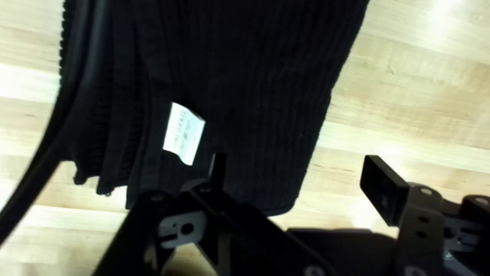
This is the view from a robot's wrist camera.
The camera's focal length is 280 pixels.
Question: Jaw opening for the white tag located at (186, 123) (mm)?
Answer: About 29 mm, judging by the image.

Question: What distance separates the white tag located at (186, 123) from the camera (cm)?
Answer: Close to 22.9 cm.

